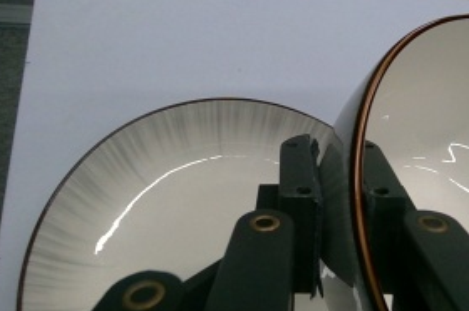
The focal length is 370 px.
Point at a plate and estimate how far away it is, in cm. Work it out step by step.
Position in the image: (149, 199)
Edges: (20, 282), (302, 114)
Span in pixels = sqrt((302 - 20)**2 + (282 - 114)**2) = 328 px
Real span ~ 15.5 cm
Depth = focal length * real span / span in pixels = 370 * 15.5 / 328 = 17.5 cm
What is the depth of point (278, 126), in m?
0.220
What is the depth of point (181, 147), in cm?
20.3
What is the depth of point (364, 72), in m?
0.312
